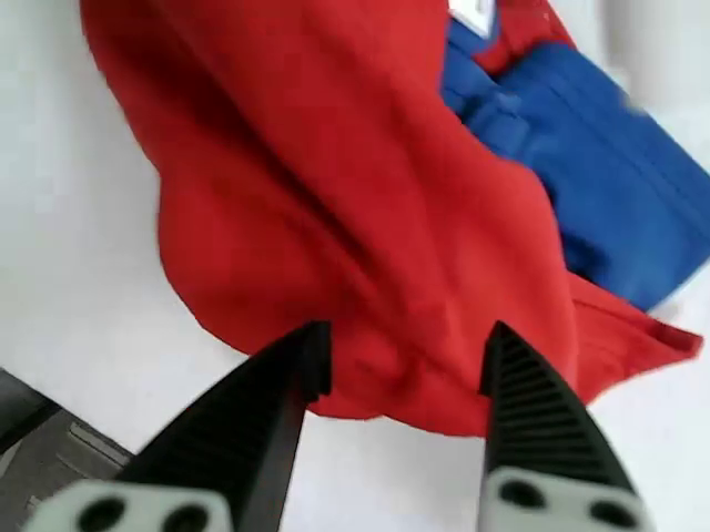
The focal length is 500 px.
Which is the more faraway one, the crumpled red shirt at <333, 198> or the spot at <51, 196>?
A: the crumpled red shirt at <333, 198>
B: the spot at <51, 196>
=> B
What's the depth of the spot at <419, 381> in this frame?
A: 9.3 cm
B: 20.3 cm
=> B
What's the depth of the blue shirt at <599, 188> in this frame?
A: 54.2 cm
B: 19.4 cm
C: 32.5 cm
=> B
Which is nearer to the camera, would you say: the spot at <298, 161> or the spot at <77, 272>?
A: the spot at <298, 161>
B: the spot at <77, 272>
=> A
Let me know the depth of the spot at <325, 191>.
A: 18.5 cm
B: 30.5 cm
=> A
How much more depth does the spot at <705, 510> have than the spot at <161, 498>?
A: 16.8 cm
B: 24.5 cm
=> A
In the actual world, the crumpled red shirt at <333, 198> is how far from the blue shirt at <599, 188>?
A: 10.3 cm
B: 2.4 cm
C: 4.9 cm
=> A
